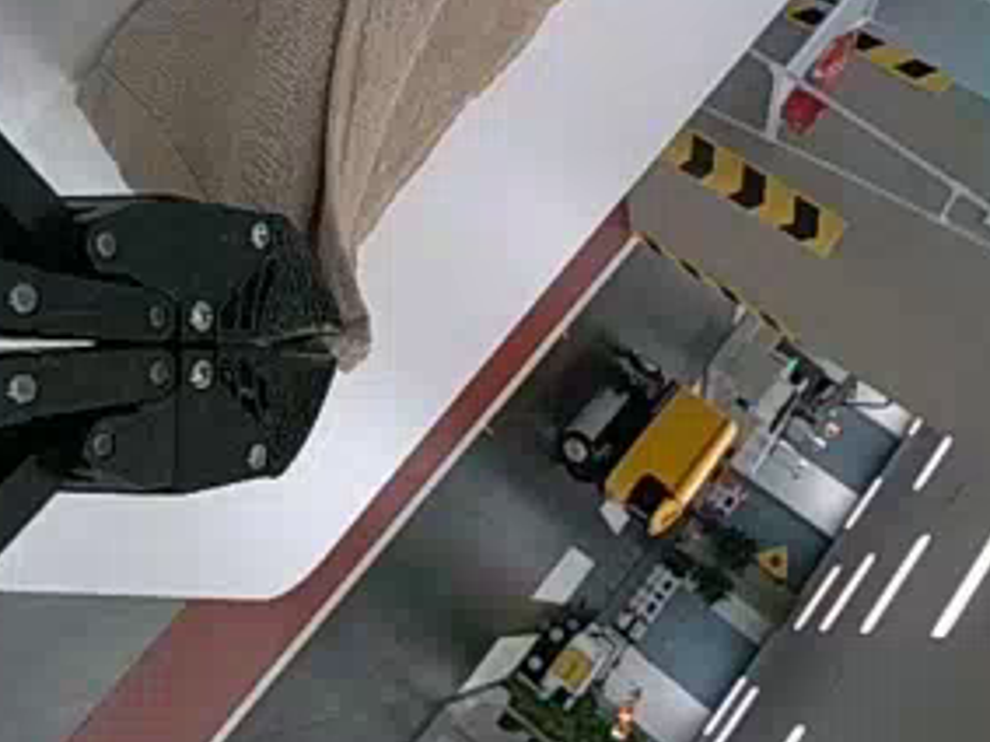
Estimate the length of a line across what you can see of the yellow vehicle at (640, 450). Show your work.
Actual size ≈ 72.4 cm
Endpoints: (607, 495), (688, 389)
Size in pixels = √((688 - 607)² + (495 - 389)²) = 133 px
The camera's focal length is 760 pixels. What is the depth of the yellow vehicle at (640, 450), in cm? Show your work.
Distance from the camera = focal length × actual size / size in pixels = 760 × 72.4 / 133 = 413.7 cm
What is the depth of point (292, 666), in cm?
299.0
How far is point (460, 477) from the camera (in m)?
3.356
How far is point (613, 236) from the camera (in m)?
3.131
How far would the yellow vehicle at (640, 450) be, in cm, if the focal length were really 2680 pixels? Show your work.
Distance from the camera = focal length × actual size / size in pixels = 2680 × 72.4 / 133 = 1458.9 cm
